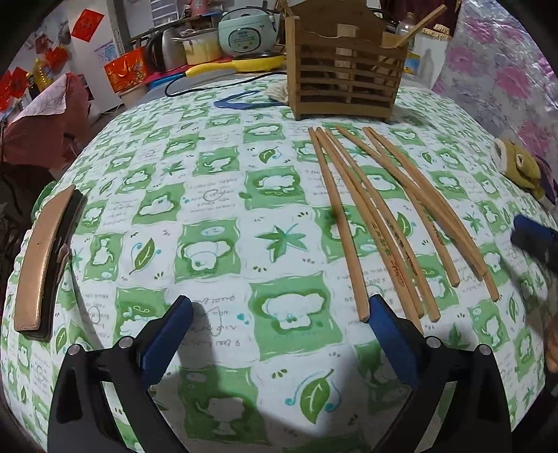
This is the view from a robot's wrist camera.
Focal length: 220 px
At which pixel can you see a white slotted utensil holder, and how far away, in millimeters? Not visible
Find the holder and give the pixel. column 345, row 69
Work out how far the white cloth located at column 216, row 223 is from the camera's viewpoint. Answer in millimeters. 145 mm
